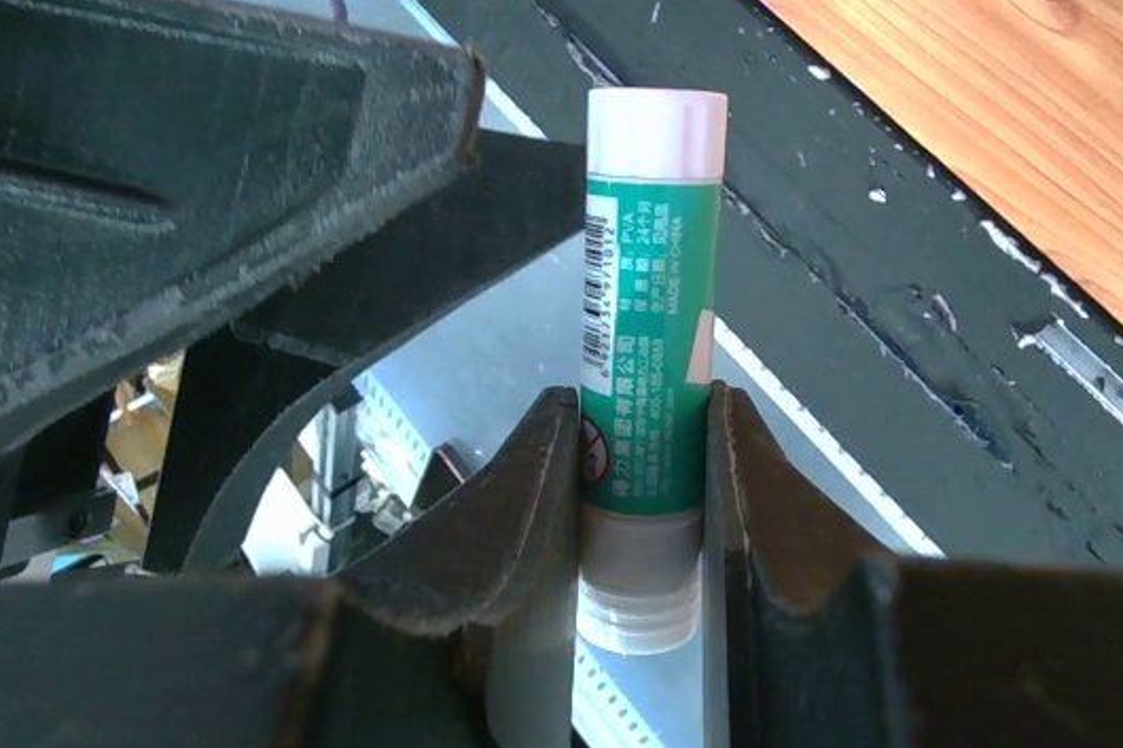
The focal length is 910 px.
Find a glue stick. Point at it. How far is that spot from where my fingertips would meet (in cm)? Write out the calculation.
Where the fingertips would meet: pixel (602, 395), depth ≈ 14.9 cm
Glue stick: pixel (651, 126), depth ≈ 11.9 cm
Forward = object depth - fingertip depth = 11.9 - 14.9 = -3.0 cm
Right of the fingertips ≈ 0.8 cm
Down from the fingertips ≈ -3.9 cm
Straight-line distance = √(forward² + right² + down²) = √((-3.0)² + 0.8² + (-3.9)²) = 5.0 cm
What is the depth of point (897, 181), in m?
0.29
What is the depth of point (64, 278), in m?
0.10
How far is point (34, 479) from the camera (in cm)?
16.6
